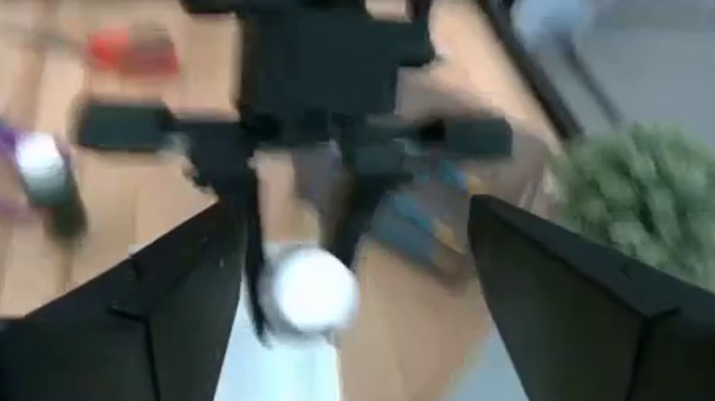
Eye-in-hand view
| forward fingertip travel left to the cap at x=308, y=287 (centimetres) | 4.6 |
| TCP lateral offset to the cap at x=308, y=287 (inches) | left: 0.4 |
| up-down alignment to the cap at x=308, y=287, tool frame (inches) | down: 2.2 |
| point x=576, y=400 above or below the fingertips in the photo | below |
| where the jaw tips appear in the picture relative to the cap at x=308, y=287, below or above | above |
